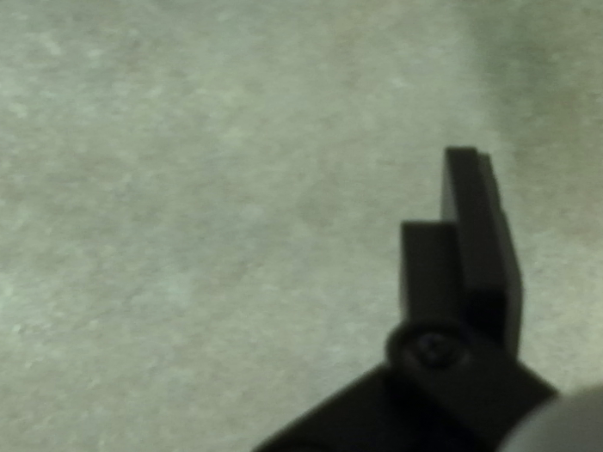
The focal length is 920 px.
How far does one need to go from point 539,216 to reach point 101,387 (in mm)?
104

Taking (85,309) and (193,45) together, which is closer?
(193,45)

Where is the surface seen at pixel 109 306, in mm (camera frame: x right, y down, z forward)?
(-40, 17, 199)

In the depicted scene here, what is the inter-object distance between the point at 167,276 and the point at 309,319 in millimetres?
33

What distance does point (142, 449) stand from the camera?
0.217 m

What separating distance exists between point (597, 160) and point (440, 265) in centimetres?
8.9

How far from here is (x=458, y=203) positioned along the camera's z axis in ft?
0.423

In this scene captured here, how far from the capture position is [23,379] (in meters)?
0.204

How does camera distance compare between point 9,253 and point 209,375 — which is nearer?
point 9,253

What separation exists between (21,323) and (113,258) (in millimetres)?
24

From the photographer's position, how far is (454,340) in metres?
0.109

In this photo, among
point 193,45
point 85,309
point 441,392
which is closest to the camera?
point 441,392

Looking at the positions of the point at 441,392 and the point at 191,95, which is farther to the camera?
the point at 191,95

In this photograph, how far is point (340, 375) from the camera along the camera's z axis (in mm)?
217

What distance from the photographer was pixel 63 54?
0.571ft

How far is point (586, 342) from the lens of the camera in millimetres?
224

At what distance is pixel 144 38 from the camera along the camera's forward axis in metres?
0.175

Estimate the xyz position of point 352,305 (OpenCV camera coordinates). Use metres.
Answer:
(0.012, 0.018, 0.209)

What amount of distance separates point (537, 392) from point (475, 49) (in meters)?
0.103

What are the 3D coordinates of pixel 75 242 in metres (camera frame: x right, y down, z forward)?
(-0.046, 0.003, 0.191)

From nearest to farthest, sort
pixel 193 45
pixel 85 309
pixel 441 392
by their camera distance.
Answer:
pixel 441 392 → pixel 193 45 → pixel 85 309

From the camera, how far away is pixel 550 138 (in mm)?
198

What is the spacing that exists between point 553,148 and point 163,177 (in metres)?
0.084
